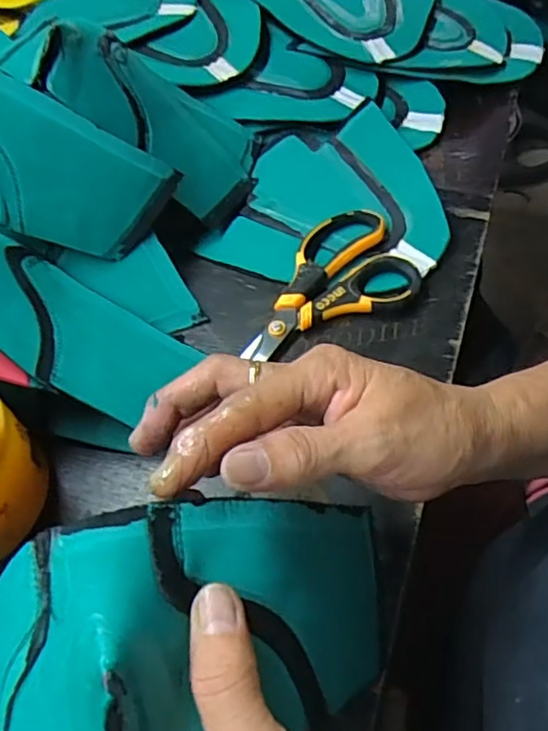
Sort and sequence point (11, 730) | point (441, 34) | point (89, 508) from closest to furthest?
point (11, 730), point (89, 508), point (441, 34)

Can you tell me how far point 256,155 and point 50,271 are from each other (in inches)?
8.48

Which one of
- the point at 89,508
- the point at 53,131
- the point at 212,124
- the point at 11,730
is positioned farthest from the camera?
the point at 212,124

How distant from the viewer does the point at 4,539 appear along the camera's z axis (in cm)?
32.5

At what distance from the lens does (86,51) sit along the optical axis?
41.8 centimetres

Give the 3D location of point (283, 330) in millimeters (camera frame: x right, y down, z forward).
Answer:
(7, -23, 414)

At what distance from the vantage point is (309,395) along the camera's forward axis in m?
0.250

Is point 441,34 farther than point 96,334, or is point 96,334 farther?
point 441,34

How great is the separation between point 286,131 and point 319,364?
0.340m

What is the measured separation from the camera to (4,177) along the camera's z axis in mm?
393

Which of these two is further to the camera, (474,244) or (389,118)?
(389,118)

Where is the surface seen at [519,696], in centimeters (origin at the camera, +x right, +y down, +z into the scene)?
(10.2, 13.7, 25.1)

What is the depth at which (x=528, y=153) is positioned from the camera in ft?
5.160

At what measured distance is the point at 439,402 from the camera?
0.249 m

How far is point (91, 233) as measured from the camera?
41.9 centimetres

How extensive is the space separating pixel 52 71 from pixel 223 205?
0.473 feet

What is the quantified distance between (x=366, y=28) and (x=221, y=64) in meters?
0.143

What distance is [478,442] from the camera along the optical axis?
0.252 metres

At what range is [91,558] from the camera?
0.685ft

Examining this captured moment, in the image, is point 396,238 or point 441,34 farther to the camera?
point 441,34

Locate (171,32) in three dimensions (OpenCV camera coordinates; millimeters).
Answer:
(-93, -307, 575)

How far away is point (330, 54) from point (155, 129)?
210 mm

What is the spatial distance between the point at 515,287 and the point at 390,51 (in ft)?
2.878
